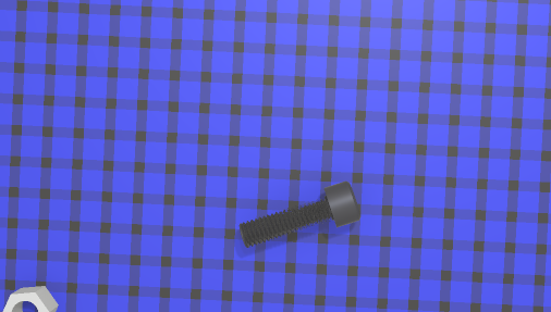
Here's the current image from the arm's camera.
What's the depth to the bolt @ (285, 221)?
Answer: 43.1 centimetres
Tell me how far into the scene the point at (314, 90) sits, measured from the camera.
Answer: 44.6 centimetres
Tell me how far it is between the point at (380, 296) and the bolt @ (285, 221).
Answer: 9.9 centimetres
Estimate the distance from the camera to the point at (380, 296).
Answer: 45.5 centimetres
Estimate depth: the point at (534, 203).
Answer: 44.6 centimetres
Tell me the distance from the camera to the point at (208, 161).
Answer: 45.3 centimetres
